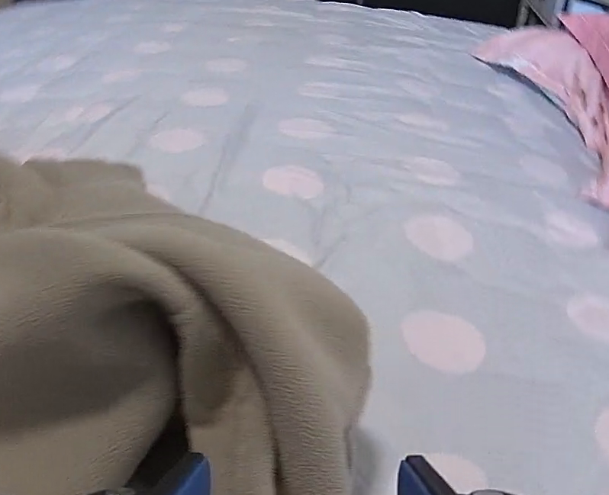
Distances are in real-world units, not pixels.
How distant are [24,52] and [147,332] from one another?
104.4 centimetres

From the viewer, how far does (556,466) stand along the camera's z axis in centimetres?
36.0

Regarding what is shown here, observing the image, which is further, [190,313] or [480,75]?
[480,75]

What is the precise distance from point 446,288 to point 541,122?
0.50 meters

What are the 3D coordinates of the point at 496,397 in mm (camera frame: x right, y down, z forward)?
(149, 113, 411)

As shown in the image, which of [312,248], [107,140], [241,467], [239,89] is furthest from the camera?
[239,89]

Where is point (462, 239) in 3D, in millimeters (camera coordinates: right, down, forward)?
(163, -10, 574)

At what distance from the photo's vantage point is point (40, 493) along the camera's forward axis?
0.876 ft

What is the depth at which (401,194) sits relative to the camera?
2.083 ft

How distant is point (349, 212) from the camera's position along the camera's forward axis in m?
0.60

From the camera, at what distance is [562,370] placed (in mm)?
438

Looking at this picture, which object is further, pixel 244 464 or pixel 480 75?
pixel 480 75

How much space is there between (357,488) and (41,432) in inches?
7.87

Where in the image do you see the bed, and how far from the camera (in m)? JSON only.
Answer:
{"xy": [241, 85], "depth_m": 0.873}

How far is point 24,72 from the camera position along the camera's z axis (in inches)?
36.87

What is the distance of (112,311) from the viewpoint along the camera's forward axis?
0.837 ft

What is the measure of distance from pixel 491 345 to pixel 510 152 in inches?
15.37

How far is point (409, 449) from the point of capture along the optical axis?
369 mm
